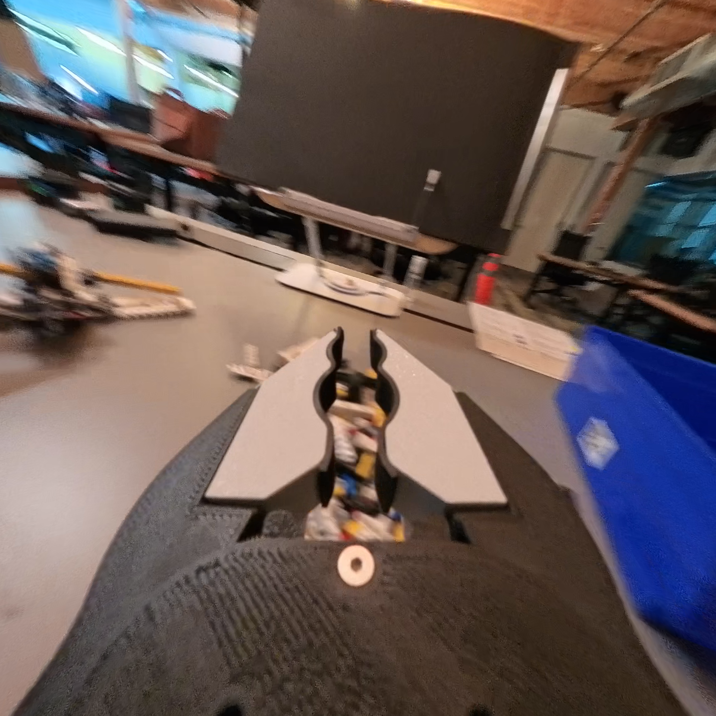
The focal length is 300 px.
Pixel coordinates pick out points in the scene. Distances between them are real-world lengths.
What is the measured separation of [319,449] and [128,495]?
6.59 inches

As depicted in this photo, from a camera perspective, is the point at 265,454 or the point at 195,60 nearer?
the point at 265,454

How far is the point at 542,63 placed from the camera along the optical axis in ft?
1.317

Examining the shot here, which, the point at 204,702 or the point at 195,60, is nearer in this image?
the point at 204,702

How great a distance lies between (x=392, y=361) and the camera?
108 mm

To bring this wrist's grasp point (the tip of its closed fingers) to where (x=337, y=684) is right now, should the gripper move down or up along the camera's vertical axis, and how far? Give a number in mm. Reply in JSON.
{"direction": "down", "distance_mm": 56}

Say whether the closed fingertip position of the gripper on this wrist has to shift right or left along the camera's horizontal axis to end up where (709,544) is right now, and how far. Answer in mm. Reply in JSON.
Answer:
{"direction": "right", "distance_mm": 177}

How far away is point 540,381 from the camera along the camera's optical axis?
1.439 ft

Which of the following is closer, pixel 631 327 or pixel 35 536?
pixel 35 536

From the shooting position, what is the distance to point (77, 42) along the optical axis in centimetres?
439.1

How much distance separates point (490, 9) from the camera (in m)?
3.812

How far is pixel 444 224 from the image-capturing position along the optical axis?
42.9 cm

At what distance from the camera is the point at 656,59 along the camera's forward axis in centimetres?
402.2

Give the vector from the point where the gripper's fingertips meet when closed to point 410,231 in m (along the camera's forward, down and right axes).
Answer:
(0.273, -0.165, 0.074)

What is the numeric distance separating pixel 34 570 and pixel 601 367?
17.21 inches

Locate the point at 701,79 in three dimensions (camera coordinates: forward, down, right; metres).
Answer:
(3.130, -2.901, 3.581)

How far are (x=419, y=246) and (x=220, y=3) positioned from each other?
23.697 feet

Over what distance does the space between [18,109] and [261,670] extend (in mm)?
3043

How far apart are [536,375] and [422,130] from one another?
392mm

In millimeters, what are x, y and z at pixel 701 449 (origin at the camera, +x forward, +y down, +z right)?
(169, 52, 193)

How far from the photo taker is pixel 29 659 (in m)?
0.115

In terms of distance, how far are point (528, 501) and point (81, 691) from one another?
0.077m

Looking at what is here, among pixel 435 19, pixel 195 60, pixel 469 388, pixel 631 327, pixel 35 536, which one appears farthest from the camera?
pixel 195 60

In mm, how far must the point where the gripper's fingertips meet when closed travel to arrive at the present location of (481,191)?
387

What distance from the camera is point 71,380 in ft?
0.768

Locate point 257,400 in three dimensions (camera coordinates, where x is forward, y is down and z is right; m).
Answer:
(0.090, 0.013, -0.030)

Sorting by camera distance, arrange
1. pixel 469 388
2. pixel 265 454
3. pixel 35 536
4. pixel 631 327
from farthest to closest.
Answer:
pixel 631 327
pixel 469 388
pixel 35 536
pixel 265 454
